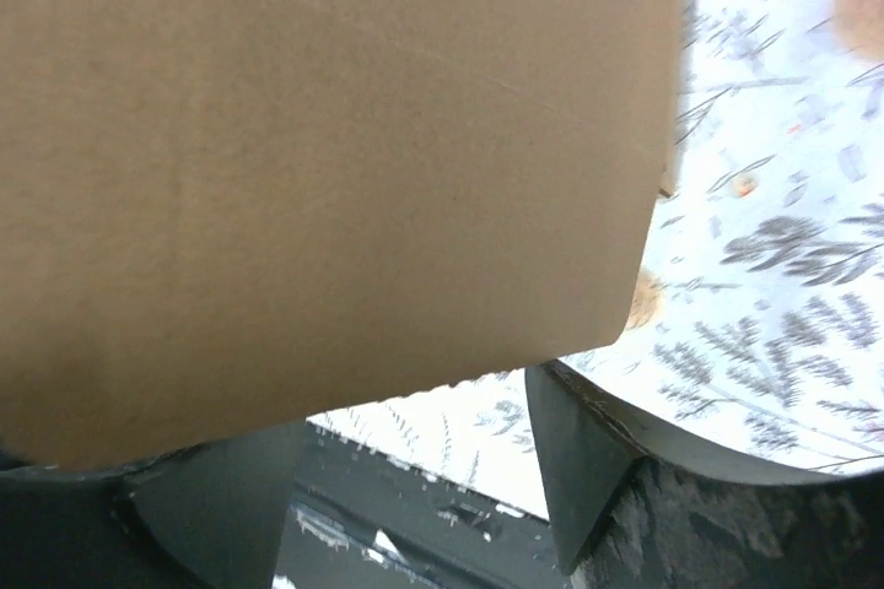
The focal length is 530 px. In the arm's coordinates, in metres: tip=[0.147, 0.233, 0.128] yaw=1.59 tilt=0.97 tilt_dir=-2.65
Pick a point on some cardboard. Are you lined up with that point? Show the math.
Cardboard: at (286, 207)
Going straight down, the gripper lands at: (565, 328)
Error right in the image ~ 0.019 m, ignoring height (the point only appears left of the landing spot because of the viewpoint)
Error up in the image ~ 0.036 m
Image right, in the arm's axes = (cos(yaw), sin(yaw)) = (cos(1.59), sin(1.59)) = (-0.019, 1.000)
Image up, in the arm's axes = (-sin(yaw), cos(yaw)) = (-1.000, -0.019)
Move = error right * image right + error up * image up = 0.019 * (-0.019, 1.000) + 0.036 * (-1.000, -0.019) = (-0.036, 0.018) m
Goal = tip + move = (0.147, 0.233) + (-0.036, 0.018) = (0.111, 0.251) m
Distance to move = sqrt((-0.036)**2 + 0.018**2) = 0.040 m
Lined up (within 0.02 m)? 0.040 >= 0.02, so no
